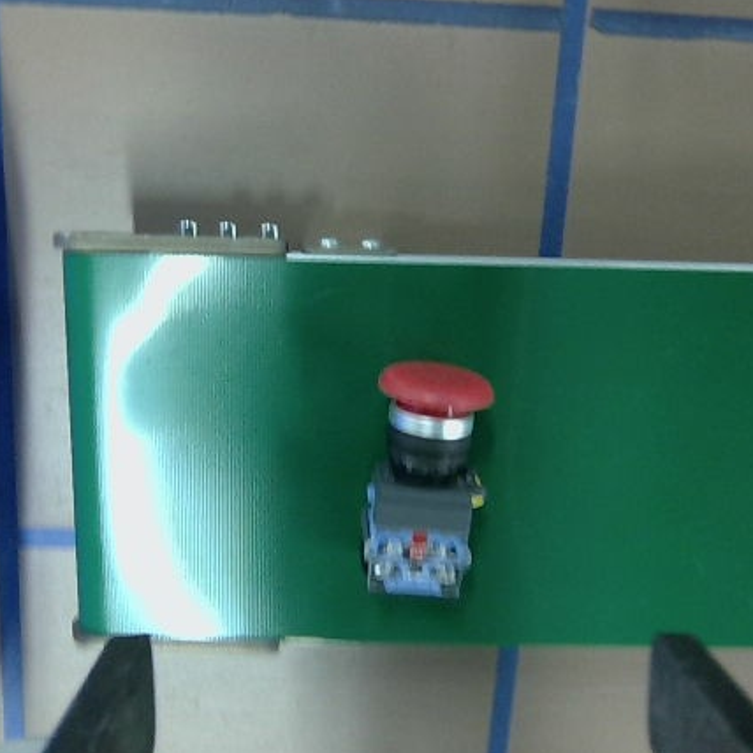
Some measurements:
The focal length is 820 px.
Figure out the three-component gripper-frame offset to the red button.
1 inch to the right, 1 inch up, 5 inches forward

